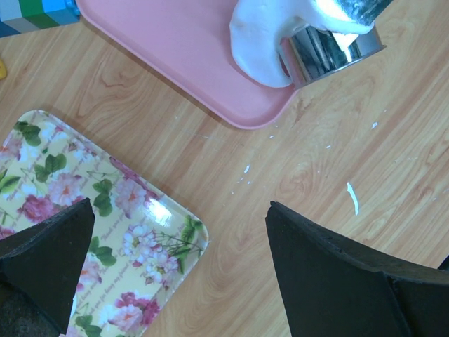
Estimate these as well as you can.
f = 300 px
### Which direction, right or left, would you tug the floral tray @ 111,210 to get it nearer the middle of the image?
right

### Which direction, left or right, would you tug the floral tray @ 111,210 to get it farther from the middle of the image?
left

